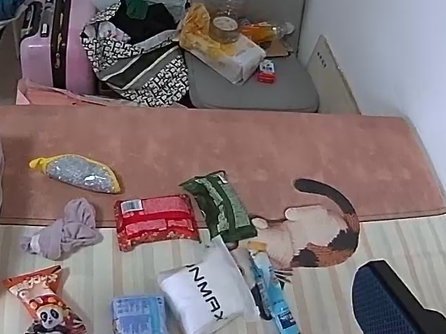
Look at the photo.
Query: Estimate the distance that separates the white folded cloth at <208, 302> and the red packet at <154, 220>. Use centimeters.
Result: 14.8 centimeters
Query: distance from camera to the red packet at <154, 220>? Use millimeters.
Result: 607 millimeters
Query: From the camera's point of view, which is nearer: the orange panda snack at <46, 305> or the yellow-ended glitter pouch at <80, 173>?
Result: the orange panda snack
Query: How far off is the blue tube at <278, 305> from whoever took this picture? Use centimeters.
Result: 54.5 centimeters
